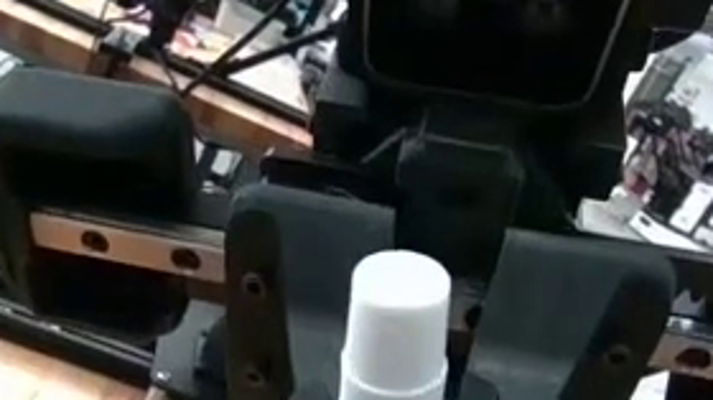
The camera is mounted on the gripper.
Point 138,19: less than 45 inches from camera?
No

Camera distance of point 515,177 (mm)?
The depth is 161 millimeters.

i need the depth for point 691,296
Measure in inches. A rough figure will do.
Estimated at 6 inches.

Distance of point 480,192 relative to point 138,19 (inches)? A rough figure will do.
Just about 66 inches.

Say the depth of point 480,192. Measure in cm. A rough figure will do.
Its depth is about 16 centimeters.

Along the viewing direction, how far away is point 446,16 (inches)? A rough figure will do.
The depth is 6 inches.

